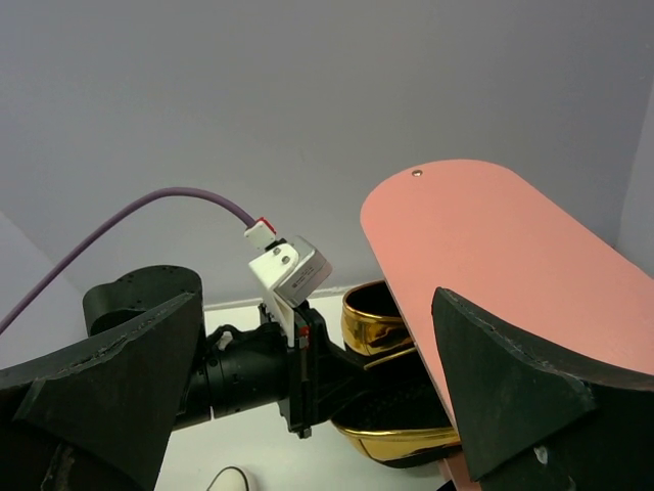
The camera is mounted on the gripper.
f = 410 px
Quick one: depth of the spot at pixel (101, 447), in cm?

8.5 cm

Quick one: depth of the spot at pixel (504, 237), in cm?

35.6 cm

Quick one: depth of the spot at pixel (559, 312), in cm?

28.7 cm

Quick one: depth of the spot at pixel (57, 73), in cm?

61.8 cm

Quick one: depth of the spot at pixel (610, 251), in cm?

31.5 cm

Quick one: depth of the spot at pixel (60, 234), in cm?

85.5 cm

